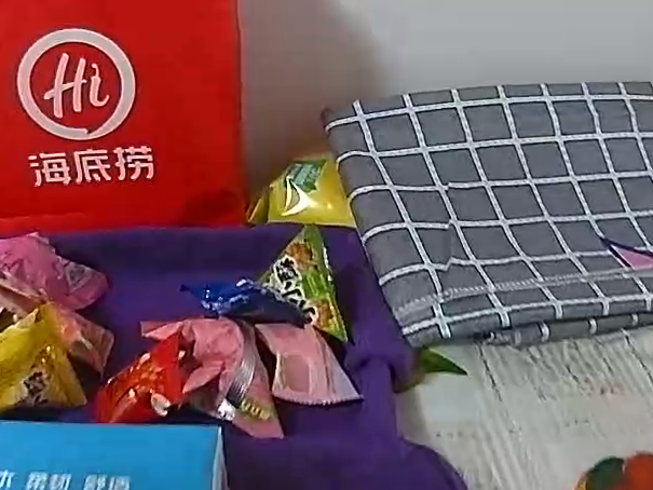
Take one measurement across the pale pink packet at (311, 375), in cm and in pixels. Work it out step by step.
Actual size ≈ 5.1 cm
Edge pixels: (299, 326), (319, 405)
Size in the image = sqrt((319 - 299)^2 + (405 - 326)^2) = 81 px
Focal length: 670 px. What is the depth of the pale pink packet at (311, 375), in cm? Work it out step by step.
Distance from the camera = focal length * actual size / size in the image = 670 * 5.1 / 81 = 42.2 cm
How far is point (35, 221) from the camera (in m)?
0.498
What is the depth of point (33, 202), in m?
0.488
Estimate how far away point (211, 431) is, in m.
0.321
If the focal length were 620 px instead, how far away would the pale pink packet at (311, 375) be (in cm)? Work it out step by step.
Distance from the camera = focal length * actual size / size in the image = 620 * 5.1 / 81 = 39.0 cm
